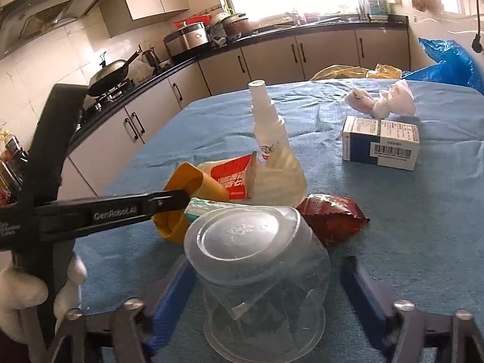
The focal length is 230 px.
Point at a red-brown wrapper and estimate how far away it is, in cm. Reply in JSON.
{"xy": [331, 217], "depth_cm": 13.0}
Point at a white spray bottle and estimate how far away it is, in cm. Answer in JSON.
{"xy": [267, 118], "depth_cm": 19.2}
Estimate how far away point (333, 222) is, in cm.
13.1
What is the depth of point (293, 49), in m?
1.20
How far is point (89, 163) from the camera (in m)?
0.76
